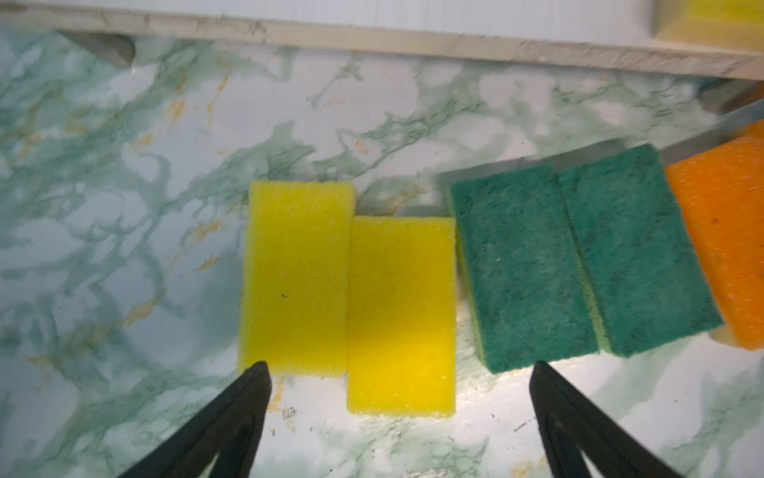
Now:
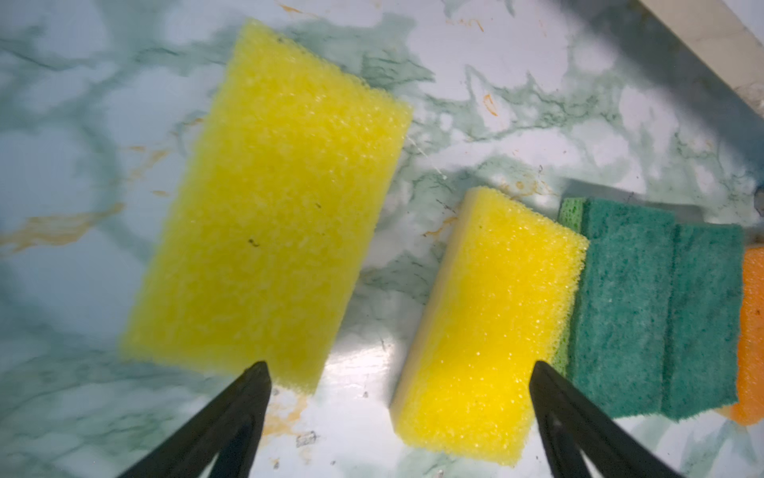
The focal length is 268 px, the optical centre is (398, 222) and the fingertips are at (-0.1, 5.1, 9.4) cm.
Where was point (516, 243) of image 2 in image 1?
[389, 246]
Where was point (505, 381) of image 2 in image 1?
[420, 349]
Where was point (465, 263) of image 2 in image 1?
[353, 275]
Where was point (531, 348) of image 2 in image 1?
[432, 319]
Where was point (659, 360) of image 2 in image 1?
[583, 300]
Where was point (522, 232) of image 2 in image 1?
[391, 235]
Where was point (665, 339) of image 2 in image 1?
[583, 279]
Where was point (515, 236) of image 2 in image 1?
[386, 240]
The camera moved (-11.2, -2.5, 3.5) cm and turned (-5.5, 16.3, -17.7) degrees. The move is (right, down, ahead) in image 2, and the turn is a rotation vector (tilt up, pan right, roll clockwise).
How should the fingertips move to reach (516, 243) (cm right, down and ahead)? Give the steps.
Match in image 1: (389, 246)
Lens distortion: small
With the camera's turn undone = (389, 246) rotated by (5.5, -16.3, 17.7) degrees = (308, 205)
Disparity in x = 308 − 516 = -208 px
Pixels from centre = 308 − 398 = -90 px
Depth = (focal length × move right − pixels from centre × move ahead) / disparity = (268 × (-11.2) − (-90) × 3.5) / (-208) = (-3001.6 − (-315)) / (-208) = -2686.6 / (-208) = 12.9 cm
Right of the camera = (x − centre x) × depth / focal length = (516 − 398) × 12.9 / 268 = 5.7 cm
Down from the camera = (y − centre y) × depth / focal length = (243 − 222) × 12.9 / 268 = 1.0 cm
Offset = (right, down, depth) − fingertips = (5.7, 1.0, 12.9) − (-0.1, 5.1, 9.4) = (5.8, -4.1, 3.5) cm
Between the fingers? no
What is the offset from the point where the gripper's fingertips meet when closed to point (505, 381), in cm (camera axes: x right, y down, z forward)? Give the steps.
Match in image 1: (420, 349)
Lens distortion: small
With the camera's turn undone = (420, 349) rotated by (5.5, -16.3, 17.7) degrees = (309, 312)
Disparity in x = 309 − 505 = -196 px
Pixels from centre = 309 − 398 = -89 px
Depth = (focal length × move right − pixels from centre × move ahead) / disparity = (268 × (-11.2) − (-89) × 3.5) / (-196) = (-3001.6 − (-311.5)) / (-196) = -2690.1 / (-196) = 13.7 cm
Right of the camera ≈ 5.5 cm
Down from the camera ≈ 7.6 cm
Offset = (right, down, depth) − fingertips = (5.5, 7.6, 13.7) − (-0.1, 5.1, 9.4) = (5.6, 2.5, 4.3) cm
Between the fingers? no
